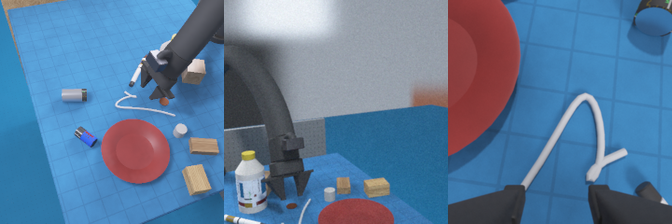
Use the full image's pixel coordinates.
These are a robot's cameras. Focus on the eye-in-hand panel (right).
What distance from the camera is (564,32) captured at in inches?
7.26

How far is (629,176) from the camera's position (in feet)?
0.521

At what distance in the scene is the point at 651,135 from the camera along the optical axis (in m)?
0.168

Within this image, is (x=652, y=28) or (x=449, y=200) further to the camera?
(x=652, y=28)

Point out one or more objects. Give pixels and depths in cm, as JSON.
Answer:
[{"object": "plate", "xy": [455, 73], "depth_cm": 16.4}]

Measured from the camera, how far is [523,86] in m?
0.170

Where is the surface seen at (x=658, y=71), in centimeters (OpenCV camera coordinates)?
(8.2, -3.4, 18.2)

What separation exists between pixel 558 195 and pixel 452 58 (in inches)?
5.17

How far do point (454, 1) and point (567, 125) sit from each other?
5.30 inches

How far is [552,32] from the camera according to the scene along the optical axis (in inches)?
7.22

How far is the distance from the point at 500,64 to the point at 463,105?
1.58 inches

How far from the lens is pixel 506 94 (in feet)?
0.494

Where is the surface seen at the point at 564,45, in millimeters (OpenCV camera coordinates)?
(3, -55, 181)

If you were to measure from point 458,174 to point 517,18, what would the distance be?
13.3 cm

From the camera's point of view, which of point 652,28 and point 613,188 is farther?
point 652,28

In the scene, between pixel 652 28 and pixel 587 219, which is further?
pixel 652 28

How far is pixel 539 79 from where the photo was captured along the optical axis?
17.2cm

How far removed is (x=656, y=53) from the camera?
0.186 m
